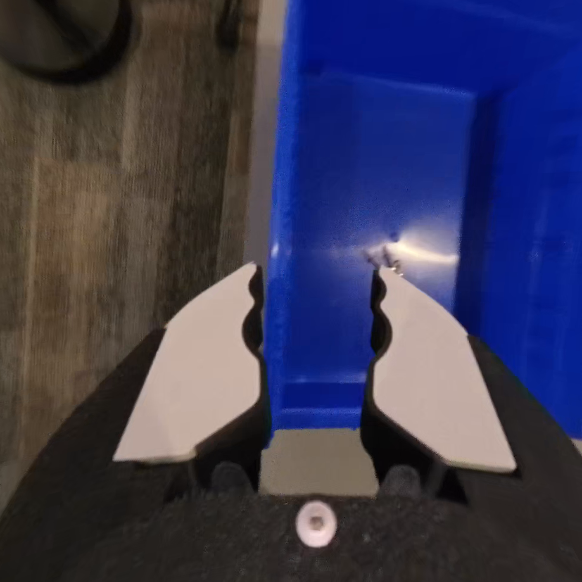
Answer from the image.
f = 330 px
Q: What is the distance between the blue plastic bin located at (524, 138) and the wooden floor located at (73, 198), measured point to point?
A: 43.0 inches or so.
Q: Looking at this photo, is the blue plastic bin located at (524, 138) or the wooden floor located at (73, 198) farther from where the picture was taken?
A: The wooden floor, it's more distant.
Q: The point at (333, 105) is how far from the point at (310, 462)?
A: About 12.1 inches, straight-line.
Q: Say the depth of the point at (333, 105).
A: Somewhere near 10.7 inches.
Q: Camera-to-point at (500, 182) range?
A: I'd estimate 11.1 inches.
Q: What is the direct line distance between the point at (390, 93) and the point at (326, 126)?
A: About 2.5 inches apart.
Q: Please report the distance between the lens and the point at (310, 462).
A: Somewhere near 11.7 inches.
